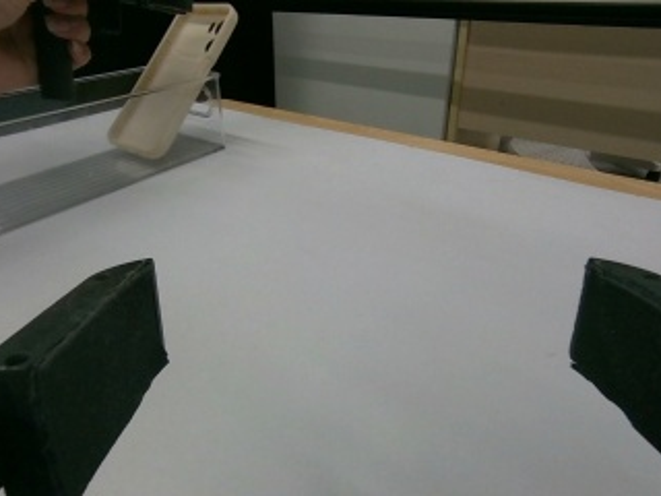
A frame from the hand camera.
Which of point [424, 153] and point [628, 323] is the camera farther from? Answer in a sentence.
=> Point [424, 153] is the farther one.
Let me check the distance from point [424, 153] to point [628, 323]. Report lengths in cm. Roughly is fine. Tell me briefly.
=> Looks like 38 centimeters.
How far from point [467, 118] is point [191, 232] (cm)? Roughly is fine. Answer in a sentence.
=> It's about 137 centimeters.
Can you tell if point [486, 317] is more than 10 centimeters away from the camera? Answer yes or no.
=> yes
